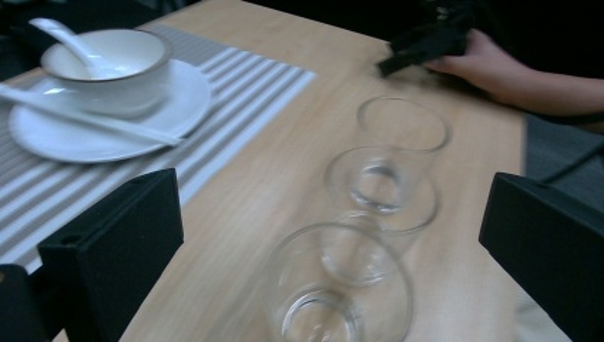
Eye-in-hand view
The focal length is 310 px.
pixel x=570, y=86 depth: 0.392 meters
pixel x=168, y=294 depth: 0.226 meters
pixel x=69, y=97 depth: 0.333 meters
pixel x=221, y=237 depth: 0.262 meters
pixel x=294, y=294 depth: 0.233 meters
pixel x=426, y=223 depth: 0.280 meters
